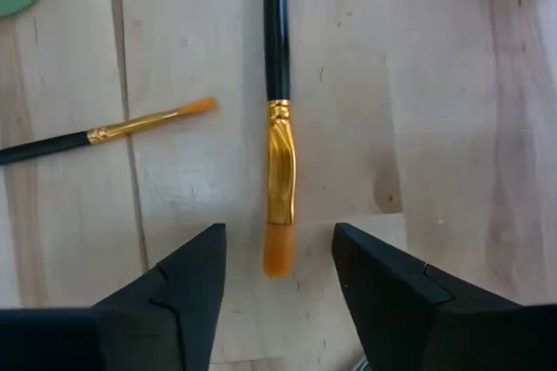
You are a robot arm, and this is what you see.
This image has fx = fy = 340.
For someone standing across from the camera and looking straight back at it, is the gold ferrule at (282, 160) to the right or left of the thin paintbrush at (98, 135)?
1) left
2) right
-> 1) left
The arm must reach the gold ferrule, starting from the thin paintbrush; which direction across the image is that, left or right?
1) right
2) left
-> 1) right
